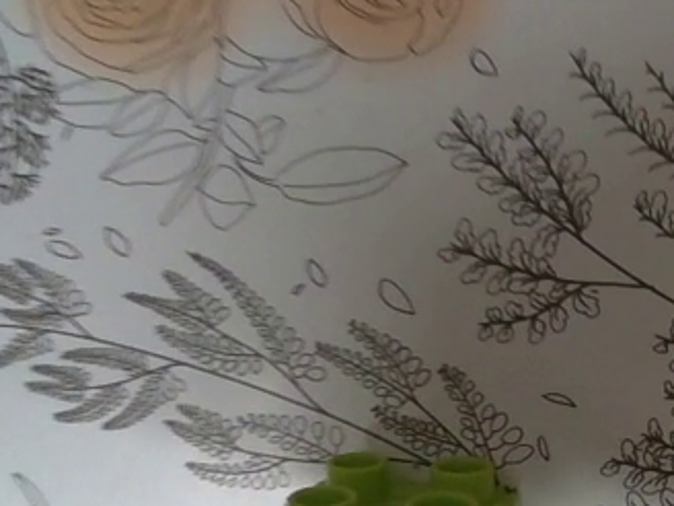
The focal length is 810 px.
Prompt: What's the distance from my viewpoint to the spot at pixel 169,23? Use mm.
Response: 133

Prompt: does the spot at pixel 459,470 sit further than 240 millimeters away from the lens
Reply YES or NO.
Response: NO

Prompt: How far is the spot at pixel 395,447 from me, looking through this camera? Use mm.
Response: 125

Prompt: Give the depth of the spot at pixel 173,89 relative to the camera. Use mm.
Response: 133

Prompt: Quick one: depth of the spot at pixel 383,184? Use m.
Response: 0.123

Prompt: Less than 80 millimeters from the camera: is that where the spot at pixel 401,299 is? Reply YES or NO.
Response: NO

